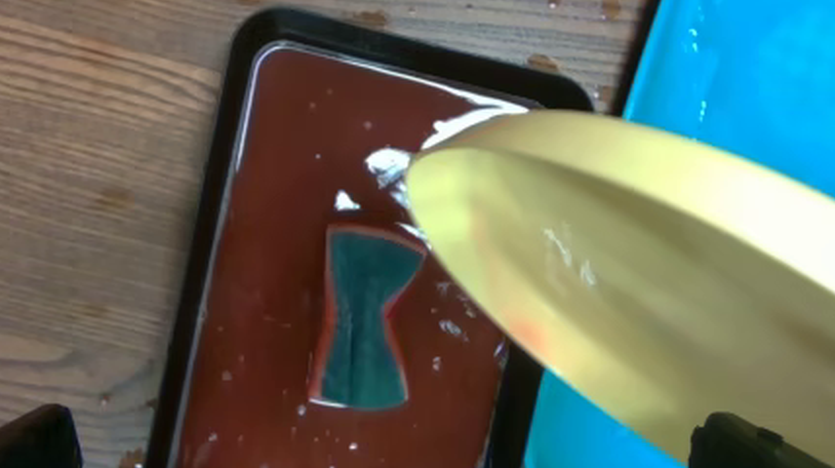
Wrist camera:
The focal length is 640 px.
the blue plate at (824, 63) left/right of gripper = right
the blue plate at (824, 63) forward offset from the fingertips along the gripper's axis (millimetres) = 311
